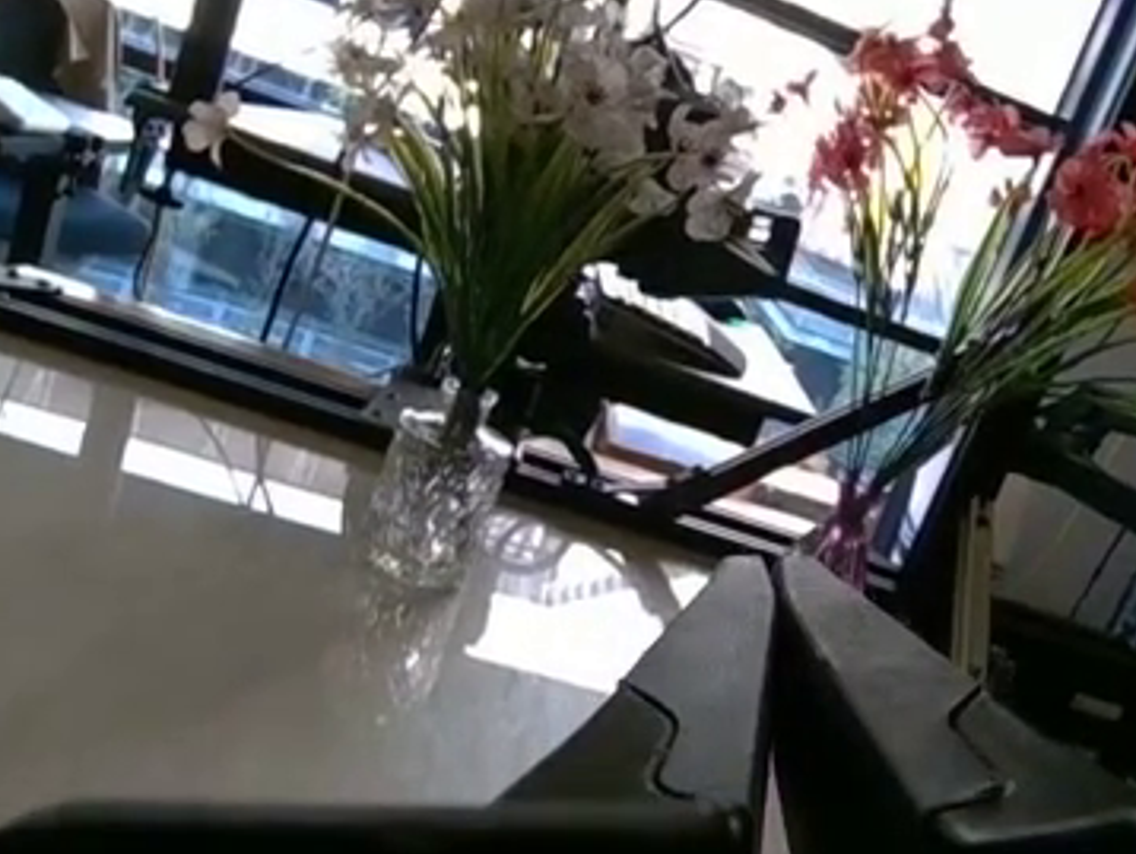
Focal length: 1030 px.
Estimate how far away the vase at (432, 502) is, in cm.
58.0
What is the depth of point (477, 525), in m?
0.58
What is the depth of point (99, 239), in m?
2.19
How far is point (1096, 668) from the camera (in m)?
0.88
